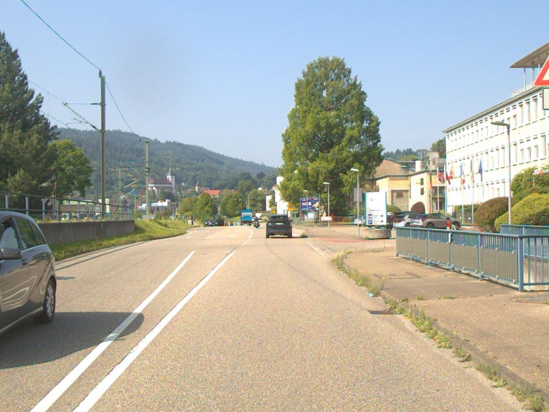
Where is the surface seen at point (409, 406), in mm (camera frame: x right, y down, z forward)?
(1144, 1616, 6144)

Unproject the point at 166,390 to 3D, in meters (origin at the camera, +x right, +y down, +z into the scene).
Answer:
(-0.99, 1.62, 6.69)

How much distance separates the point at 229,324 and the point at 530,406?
17.8 ft

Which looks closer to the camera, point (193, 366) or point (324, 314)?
point (193, 366)

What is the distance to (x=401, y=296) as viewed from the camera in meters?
13.1

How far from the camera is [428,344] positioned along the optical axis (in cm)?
920

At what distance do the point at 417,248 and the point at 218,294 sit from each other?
8667 millimetres

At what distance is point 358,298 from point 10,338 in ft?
25.2

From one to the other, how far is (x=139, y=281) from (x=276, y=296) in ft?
14.7

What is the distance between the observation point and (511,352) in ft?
26.1

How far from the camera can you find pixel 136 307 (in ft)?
41.0

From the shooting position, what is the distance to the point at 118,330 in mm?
10029

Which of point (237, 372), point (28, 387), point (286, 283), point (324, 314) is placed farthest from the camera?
point (286, 283)

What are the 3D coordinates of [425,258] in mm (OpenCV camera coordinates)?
(4305, 1436, 20790)

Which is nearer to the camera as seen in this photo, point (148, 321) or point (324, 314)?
point (148, 321)

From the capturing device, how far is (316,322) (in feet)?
36.1

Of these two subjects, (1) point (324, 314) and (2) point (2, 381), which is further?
(1) point (324, 314)

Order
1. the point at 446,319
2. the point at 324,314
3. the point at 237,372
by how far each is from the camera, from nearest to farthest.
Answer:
the point at 237,372, the point at 446,319, the point at 324,314

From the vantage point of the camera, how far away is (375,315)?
12155 millimetres

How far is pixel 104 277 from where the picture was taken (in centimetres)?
1882

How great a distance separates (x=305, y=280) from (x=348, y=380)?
37.6 ft

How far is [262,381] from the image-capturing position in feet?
23.0

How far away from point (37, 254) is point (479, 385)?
5.60 metres
